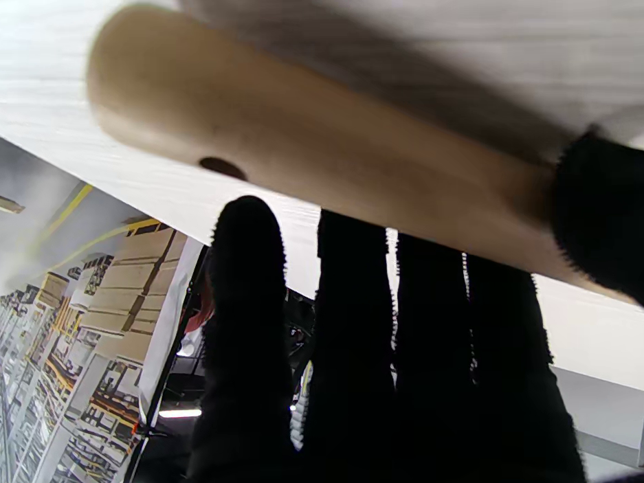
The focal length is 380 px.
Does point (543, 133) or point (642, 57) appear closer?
point (642, 57)

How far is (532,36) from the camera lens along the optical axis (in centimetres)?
6.2

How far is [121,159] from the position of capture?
18.5 cm

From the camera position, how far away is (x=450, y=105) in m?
0.08

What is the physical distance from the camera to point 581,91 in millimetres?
68

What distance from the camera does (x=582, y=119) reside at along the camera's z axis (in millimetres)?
74

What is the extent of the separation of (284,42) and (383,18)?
0.03 metres

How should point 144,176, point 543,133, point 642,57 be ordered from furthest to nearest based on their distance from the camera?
point 144,176 > point 543,133 > point 642,57

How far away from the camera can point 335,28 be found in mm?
75

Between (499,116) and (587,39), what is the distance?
24 mm

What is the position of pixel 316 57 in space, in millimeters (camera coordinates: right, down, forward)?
(-1, -41, 84)

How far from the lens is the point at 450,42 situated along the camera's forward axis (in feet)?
0.23

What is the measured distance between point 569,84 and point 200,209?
0.19 m

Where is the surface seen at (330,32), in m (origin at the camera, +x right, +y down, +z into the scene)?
(0.002, -0.042, 0.076)

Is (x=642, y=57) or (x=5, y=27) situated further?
(x=5, y=27)

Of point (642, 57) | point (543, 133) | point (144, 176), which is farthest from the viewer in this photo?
point (144, 176)

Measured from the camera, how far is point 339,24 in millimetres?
74

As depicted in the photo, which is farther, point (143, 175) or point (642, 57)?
point (143, 175)

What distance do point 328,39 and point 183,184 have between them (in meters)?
0.13

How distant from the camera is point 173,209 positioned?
0.788ft

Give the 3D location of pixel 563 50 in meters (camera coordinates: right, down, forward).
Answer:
(0.043, -0.034, 0.062)
